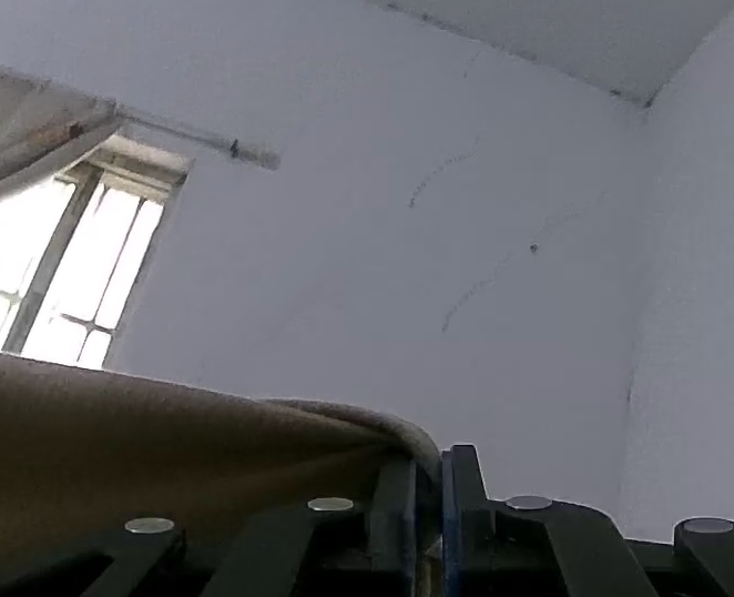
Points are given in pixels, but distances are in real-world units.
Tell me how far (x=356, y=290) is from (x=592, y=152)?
0.811 metres

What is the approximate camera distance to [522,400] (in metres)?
1.835

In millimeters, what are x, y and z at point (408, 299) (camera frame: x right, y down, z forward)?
(94, 1, 1874)

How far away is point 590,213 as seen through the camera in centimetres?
209.4

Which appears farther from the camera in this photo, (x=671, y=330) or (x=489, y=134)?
(x=489, y=134)

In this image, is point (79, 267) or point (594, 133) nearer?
point (79, 267)

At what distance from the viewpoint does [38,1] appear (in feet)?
6.405

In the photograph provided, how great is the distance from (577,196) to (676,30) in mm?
529

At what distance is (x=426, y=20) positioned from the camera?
2.215 m

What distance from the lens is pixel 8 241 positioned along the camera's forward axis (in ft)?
5.978

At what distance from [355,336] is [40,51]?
1058 mm

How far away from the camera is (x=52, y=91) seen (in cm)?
182.5

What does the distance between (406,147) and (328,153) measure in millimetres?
201

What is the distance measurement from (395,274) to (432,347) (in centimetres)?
19.1

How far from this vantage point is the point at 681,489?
1.534 metres

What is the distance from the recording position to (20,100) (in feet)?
5.922

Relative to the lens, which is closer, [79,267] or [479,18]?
[79,267]

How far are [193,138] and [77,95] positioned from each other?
301 mm

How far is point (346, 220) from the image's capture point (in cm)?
191.6

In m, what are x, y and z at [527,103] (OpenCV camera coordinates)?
(0.434, -0.530, 2.194)

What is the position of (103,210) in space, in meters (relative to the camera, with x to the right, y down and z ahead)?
(-0.636, -0.208, 1.925)
